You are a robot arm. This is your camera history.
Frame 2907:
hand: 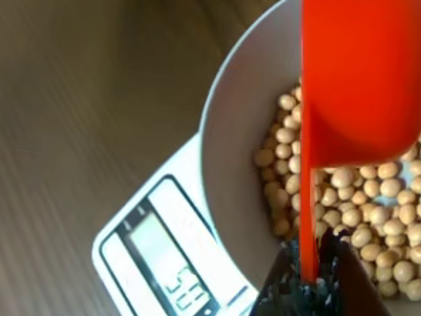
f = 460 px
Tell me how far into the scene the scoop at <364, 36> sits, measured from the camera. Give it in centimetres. Around 9.0 centimetres.
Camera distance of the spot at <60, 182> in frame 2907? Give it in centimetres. Around 29.1 centimetres.
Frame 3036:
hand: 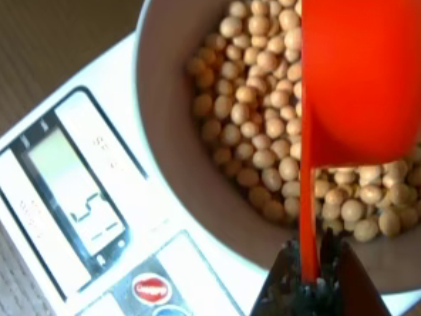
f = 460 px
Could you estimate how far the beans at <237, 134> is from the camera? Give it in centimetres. Around 15.0 centimetres.
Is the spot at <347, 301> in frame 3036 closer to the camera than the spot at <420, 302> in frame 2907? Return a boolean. True
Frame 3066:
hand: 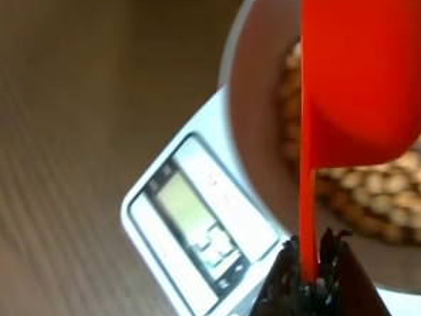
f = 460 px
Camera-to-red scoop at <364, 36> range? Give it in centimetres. Around 9.0 centimetres.
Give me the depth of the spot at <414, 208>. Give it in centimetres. Around 14.3 centimetres.
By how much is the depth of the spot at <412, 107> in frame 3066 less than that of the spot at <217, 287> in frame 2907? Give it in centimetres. 11.6 centimetres.
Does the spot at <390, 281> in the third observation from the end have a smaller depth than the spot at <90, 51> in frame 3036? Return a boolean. True
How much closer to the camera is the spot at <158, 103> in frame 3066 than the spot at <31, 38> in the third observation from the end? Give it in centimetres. 6.7 centimetres.
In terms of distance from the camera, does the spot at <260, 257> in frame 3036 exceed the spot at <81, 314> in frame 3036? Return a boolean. False
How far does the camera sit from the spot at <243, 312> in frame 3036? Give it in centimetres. Around 17.5 centimetres.
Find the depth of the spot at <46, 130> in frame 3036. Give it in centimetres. Around 20.7 centimetres.
